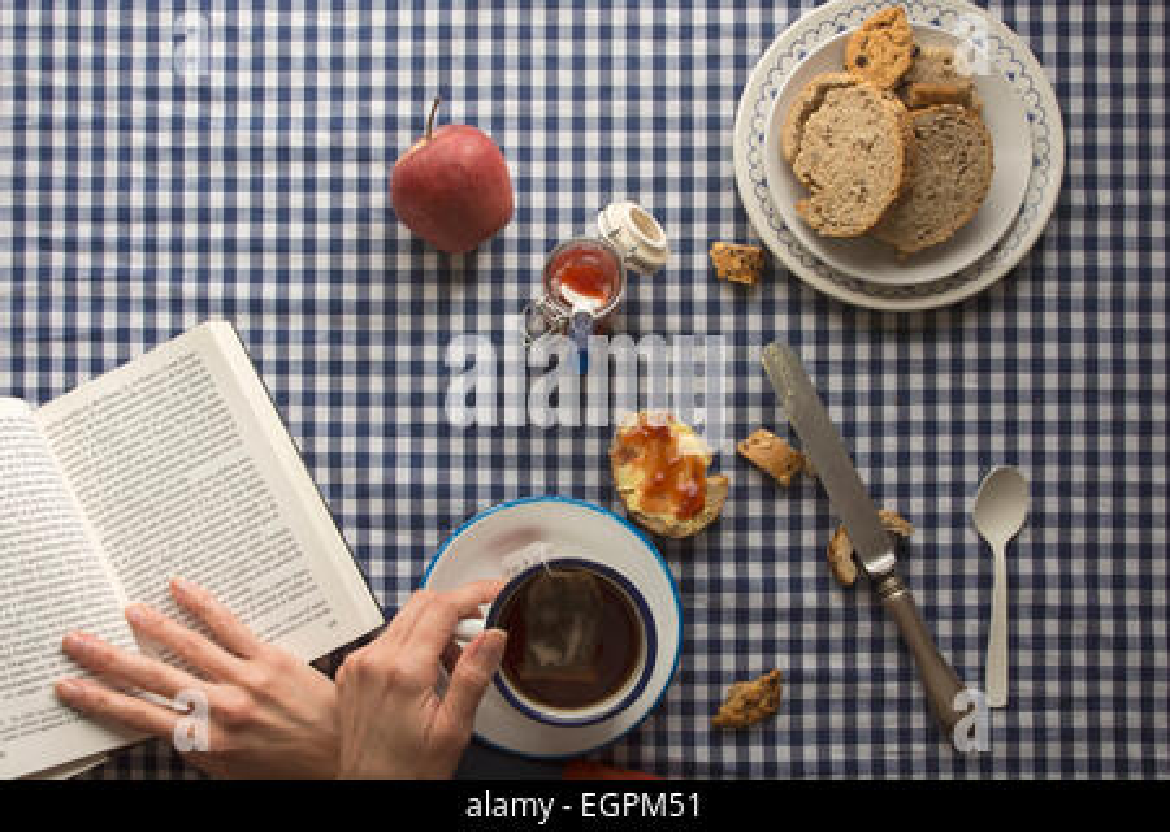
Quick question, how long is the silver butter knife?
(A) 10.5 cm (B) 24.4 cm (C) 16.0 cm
B

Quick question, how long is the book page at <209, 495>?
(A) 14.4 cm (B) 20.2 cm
B

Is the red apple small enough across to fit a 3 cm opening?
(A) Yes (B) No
B

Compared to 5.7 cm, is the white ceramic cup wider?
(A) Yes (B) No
A

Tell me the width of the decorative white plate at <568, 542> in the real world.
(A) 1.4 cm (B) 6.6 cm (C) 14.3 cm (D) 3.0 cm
C

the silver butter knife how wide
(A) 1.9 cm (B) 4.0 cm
A

